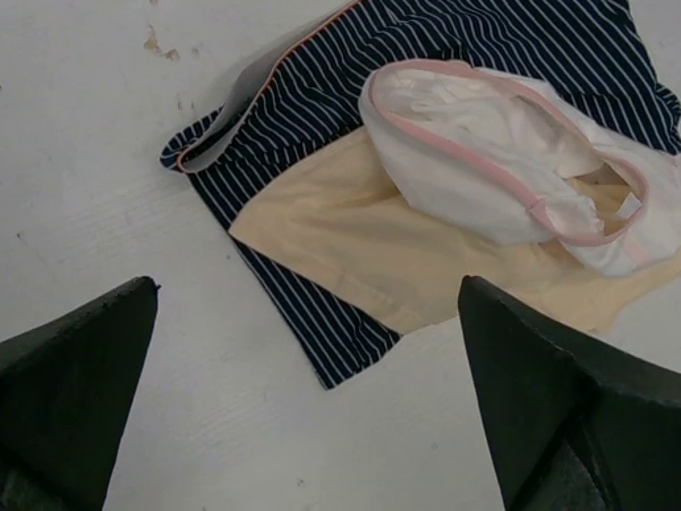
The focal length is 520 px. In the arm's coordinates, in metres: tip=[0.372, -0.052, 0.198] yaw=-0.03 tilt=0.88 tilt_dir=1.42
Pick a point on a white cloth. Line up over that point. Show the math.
White cloth: pixel (479, 147)
Going straight down, the gripper lands at: (277, 246)
Gap right in the image ≈ 0.106 m
Gap up in the image ≈ 0.057 m
Image right, in the arm's axes = (cos(yaw), sin(yaw)) = (cos(-0.03), sin(-0.03)) = (1.000, -0.030)
Image up, in the arm's axes = (-sin(yaw), cos(yaw)) = (0.030, 1.000)
Move = gap right × image right + gap up × image up = 0.106 × (1.000, -0.030) + 0.057 × (0.030, 1.000) = (0.108, 0.054) m
Goal = tip + move = (0.372, -0.052) + (0.108, 0.054) = (0.480, 0.002) m
Length of the move = √(0.108² + 0.054²) = 0.121 m
Lined up already (within 0.02 m)? 0.121 ≥ 0.02, so no
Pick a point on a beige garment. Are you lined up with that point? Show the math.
Beige garment: pixel (333, 219)
Going straight down, the gripper lands at: (277, 246)
Gap right in the image ≈ 0.036 m
Gap up in the image ≈ 0.017 m
Image right, in the arm's axes = (cos(yaw), sin(yaw)) = (cos(-0.03), sin(-0.03)) = (1.000, -0.030)
Image up, in the arm's axes = (-sin(yaw), cos(yaw)) = (0.030, 1.000)
Move = gap right × image right + gap up × image up = 0.036 × (1.000, -0.030) + 0.017 × (0.030, 1.000) = (0.037, 0.016) m
Goal = tip + move = (0.372, -0.052) + (0.037, 0.016) = (0.409, -0.036) m
Length of the move = √(0.037² + 0.016²) = 0.040 m
Lined up (within 0.02 m)? 0.040 ≥ 0.02, so no
